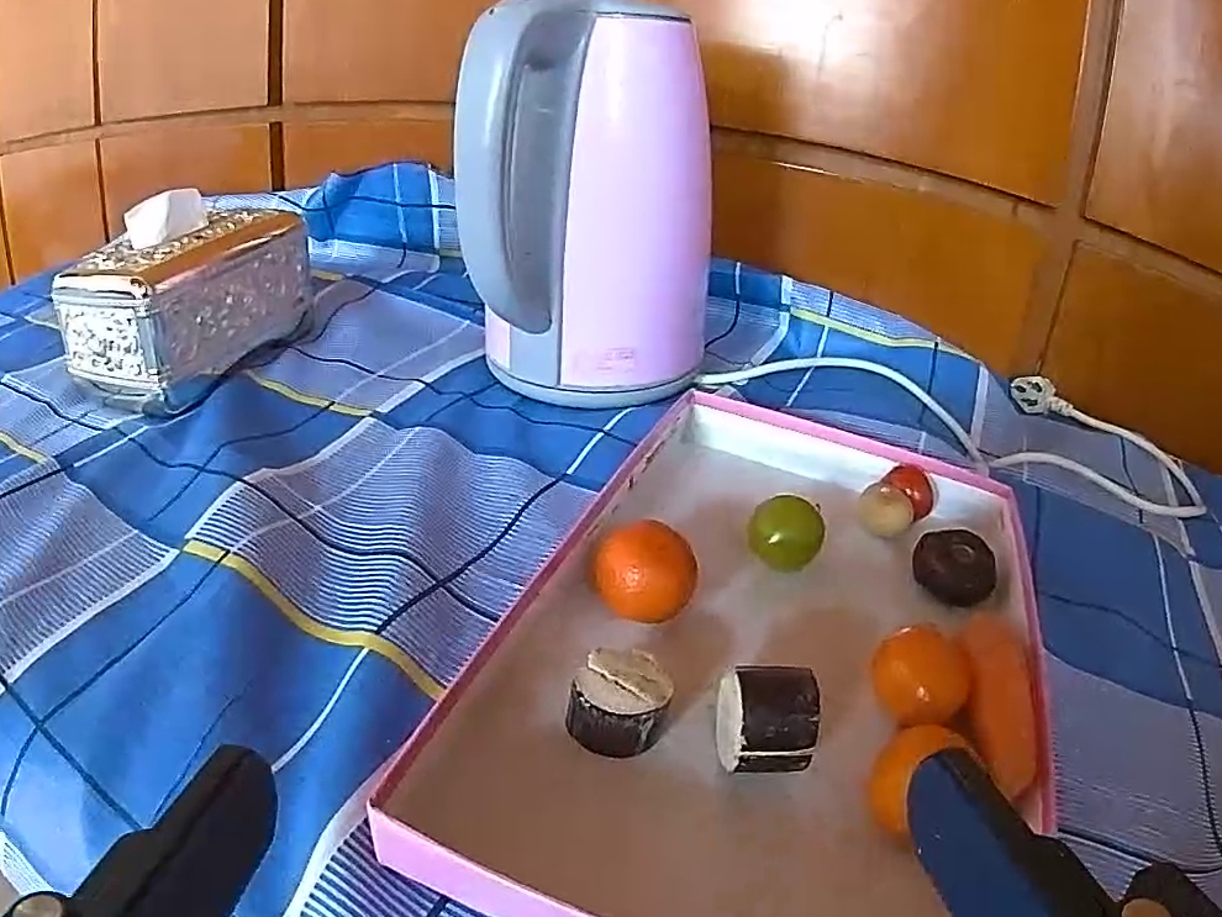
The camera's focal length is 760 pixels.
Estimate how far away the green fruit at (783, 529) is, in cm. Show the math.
Real size: about 3.3 cm
Edge pixels: (755, 508), (816, 554)
Apparent size = sqrt((816 - 755)^2 + (554 - 508)^2) = 76 px
Depth = focal length * real size / apparent size = 760 * 3.3 / 76 = 33.0 cm
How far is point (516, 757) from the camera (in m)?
0.23
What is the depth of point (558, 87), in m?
0.34
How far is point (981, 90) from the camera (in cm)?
43.8
